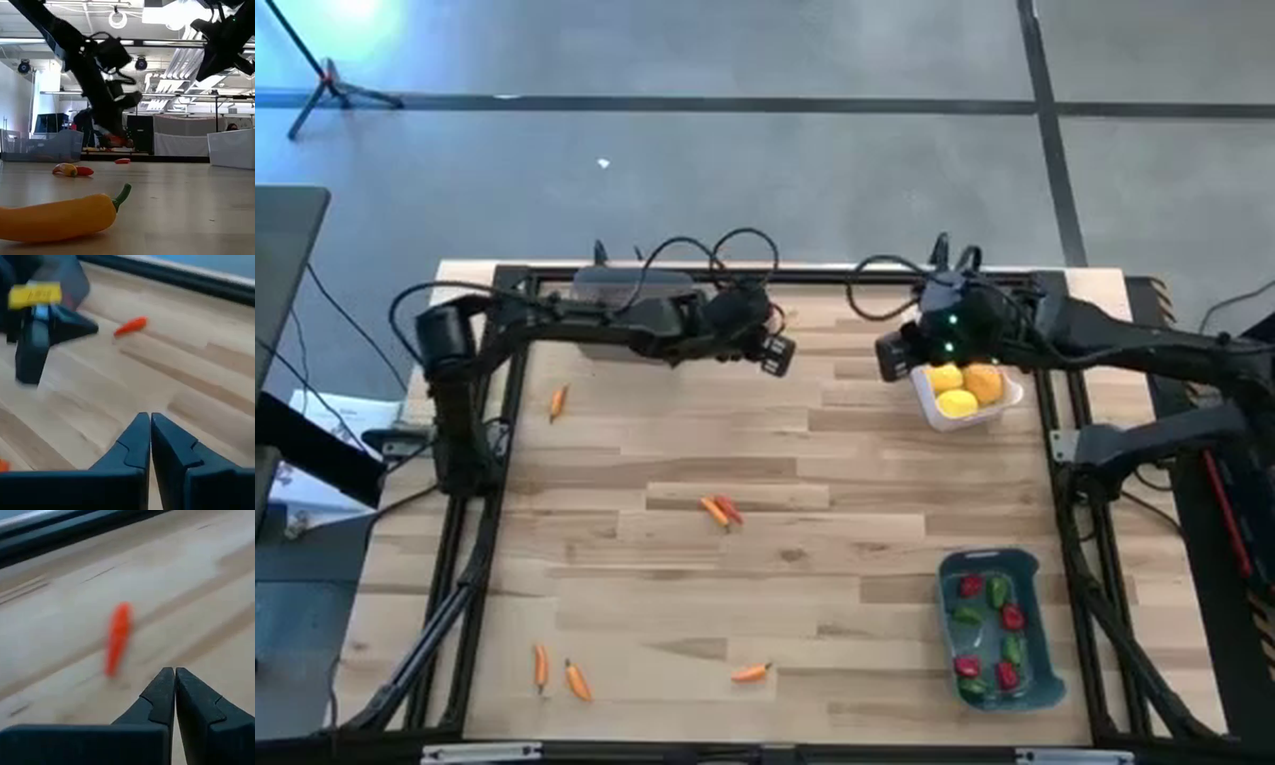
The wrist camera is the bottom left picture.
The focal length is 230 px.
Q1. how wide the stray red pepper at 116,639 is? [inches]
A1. 0.7 in

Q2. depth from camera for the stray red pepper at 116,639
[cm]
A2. 18.2 cm

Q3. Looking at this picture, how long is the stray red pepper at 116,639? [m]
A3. 0.064 m

